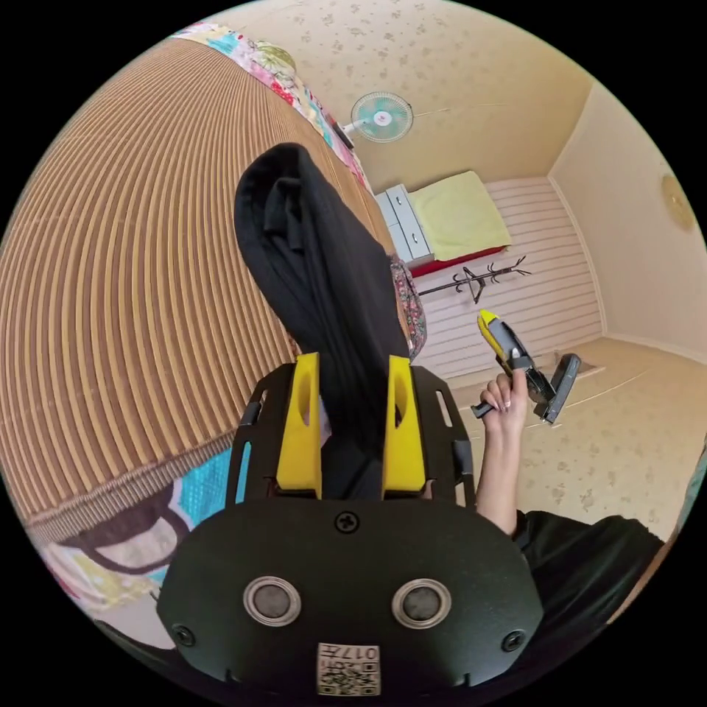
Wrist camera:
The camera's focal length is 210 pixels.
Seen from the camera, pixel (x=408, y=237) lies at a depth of 1.78 m.
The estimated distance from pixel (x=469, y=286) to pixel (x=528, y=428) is 1.63 m.
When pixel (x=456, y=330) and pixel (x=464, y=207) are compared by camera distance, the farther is pixel (x=456, y=330).
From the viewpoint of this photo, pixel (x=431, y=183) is 1.70 m away.
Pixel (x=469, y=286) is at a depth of 2.03 m.
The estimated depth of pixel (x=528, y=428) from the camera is 1.01 m.
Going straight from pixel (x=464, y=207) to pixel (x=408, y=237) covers 0.74 m.
